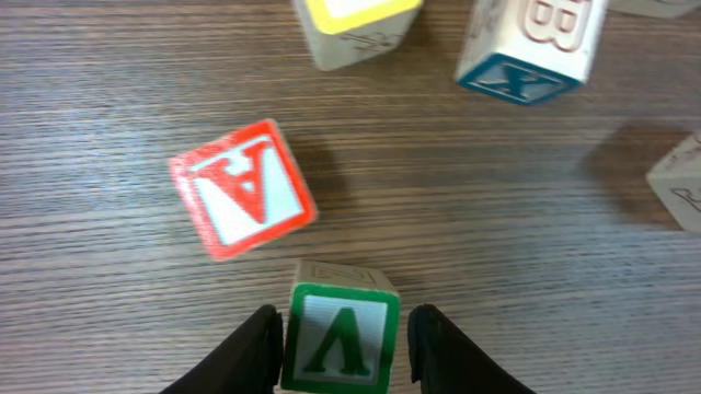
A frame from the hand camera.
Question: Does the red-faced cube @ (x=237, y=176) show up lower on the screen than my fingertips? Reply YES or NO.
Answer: NO

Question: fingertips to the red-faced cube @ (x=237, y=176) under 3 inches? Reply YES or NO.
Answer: YES

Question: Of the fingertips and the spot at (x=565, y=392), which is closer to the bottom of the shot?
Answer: the spot at (x=565, y=392)

